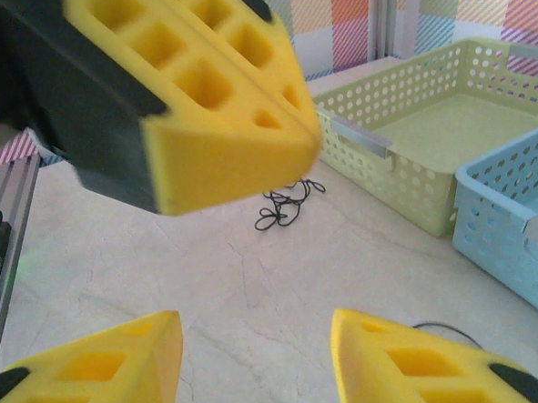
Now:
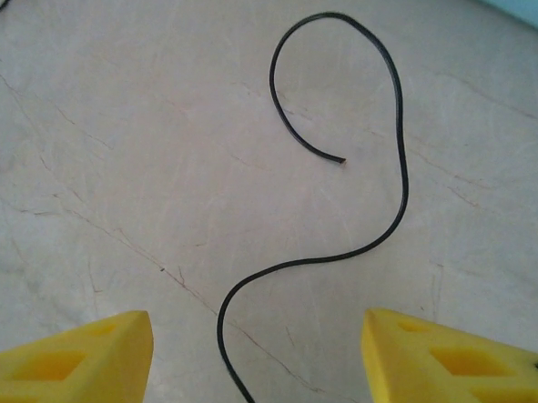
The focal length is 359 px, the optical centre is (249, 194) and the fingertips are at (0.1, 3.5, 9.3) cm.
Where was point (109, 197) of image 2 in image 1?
[316, 343]
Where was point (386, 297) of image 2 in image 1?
out of view
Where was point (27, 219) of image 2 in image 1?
[260, 339]
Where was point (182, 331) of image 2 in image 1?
out of view
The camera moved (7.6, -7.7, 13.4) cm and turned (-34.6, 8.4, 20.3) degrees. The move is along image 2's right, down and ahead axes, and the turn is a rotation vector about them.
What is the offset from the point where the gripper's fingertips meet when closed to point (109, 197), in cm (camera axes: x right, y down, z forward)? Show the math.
In image 1: (316, 343)
Lens distortion: small
Corrected for the turn = (316, 343) rotated by (34.6, -8.4, -20.3) degrees = (267, 99)
Parallax in x = 267 - 109 = 158 px
Pixels from centre = 267 - 249 = 18 px
Depth = (focal length × move right - pixels from centre × move ahead) / parallax = (359 × 7.6 - 18 × 13.4) / 158 = (2728.4 - 241.2) / 158 = 2487.2 / 158 = 15.7 cm
Right of the camera = (x - centre x) × depth / focal length = (109 - 249) × 15.7 / 359 = -6.1 cm
Down from the camera = (y - centre y) × depth / focal length = (197 - 194) × 15.7 / 359 = 0.1 cm
From the fingertips = (right, down, depth) - fingertips = (-6.1, 0.1, 15.7) - (0.1, 3.5, 9.3) = (-6.2, -3.4, 6.4) cm
Is that point where the fingertips would close? no
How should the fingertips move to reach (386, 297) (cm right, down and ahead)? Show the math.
In image 1: out of view, so can't triangulate
Depth ≈ 11.9 cm
Right of the camera = (x - centre x) × depth / focal length = (386 - 249) × 11.9 / 359 = 4.5 cm
Down from the camera = (y - centre y) × depth / focal length = (297 - 194) × 11.9 / 359 = 3.4 cm
From the fingertips = (right, down, depth) - fingertips = (4.5, 3.4, 11.9) - (0.1, 3.5, 9.3) = (4.4, -0.1, 2.6) cm
Is that point where the fingertips would close? no
